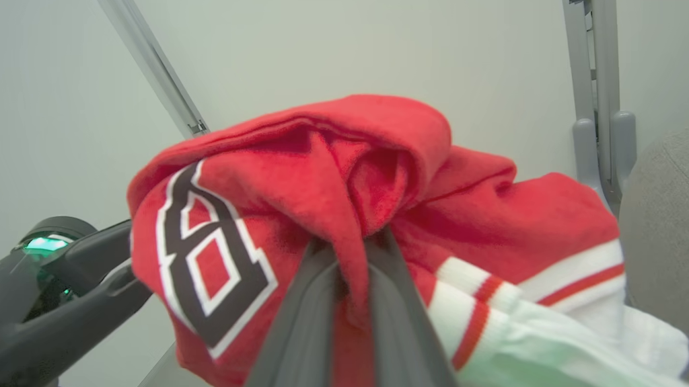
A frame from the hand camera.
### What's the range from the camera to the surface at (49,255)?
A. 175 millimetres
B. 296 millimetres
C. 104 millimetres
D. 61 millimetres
A

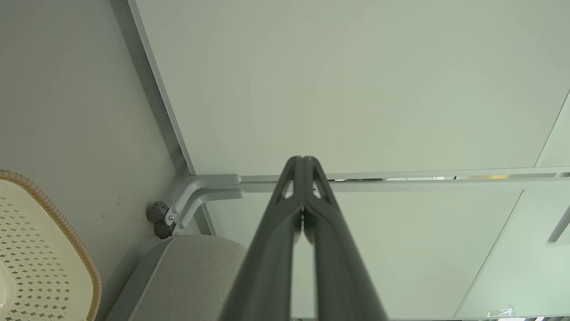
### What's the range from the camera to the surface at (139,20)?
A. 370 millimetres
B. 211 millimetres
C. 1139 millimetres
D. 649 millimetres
D

